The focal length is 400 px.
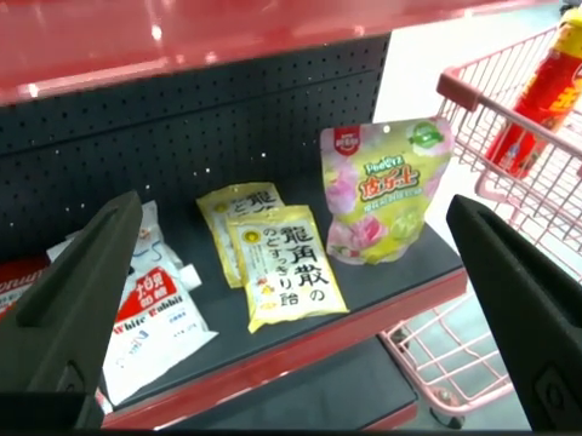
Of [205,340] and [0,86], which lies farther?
[205,340]

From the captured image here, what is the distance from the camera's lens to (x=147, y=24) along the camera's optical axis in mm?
177

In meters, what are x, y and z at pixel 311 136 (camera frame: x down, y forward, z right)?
(-0.141, 0.697, 0.033)

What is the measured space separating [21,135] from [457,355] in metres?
1.04

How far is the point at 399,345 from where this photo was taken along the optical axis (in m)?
0.94

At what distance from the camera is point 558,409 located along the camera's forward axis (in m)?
0.08

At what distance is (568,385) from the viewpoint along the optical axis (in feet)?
0.26

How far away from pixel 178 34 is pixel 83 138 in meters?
0.41

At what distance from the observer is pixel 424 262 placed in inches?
23.62

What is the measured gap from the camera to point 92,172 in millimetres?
552

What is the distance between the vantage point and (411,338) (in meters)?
1.04

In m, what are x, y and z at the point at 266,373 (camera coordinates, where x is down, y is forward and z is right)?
(0.200, 0.505, -0.033)

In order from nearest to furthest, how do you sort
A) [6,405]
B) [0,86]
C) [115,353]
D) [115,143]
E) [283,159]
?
[6,405] < [0,86] < [115,353] < [115,143] < [283,159]

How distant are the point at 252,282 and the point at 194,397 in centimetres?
15.6

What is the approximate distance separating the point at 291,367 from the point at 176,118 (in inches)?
15.00

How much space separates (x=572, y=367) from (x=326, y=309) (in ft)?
1.49

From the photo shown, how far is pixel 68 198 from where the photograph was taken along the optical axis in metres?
0.56

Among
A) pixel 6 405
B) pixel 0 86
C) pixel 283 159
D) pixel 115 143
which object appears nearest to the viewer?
pixel 6 405

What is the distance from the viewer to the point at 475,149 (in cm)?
59.6

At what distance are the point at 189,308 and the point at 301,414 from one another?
46.5cm

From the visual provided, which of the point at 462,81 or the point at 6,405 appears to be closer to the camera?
the point at 6,405

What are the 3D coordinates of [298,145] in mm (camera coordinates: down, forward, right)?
(-125, 699, 12)

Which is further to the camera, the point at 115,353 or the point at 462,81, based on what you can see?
the point at 462,81
